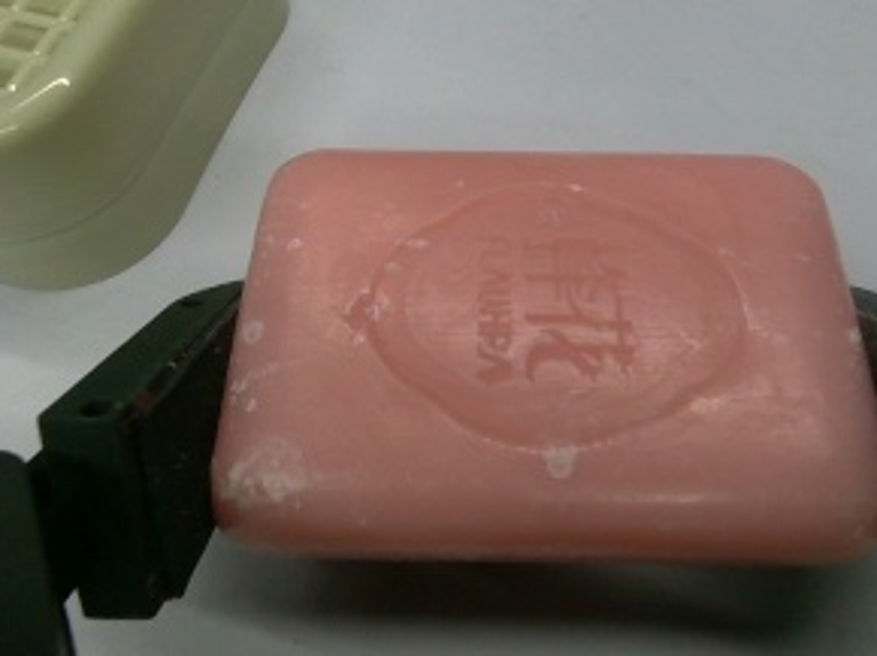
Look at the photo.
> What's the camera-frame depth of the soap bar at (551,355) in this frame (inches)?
Depth: 2.7 in.
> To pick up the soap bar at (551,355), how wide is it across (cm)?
About 4.6 cm, judging by the image.
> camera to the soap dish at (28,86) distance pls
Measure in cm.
I'd say 8.9 cm.
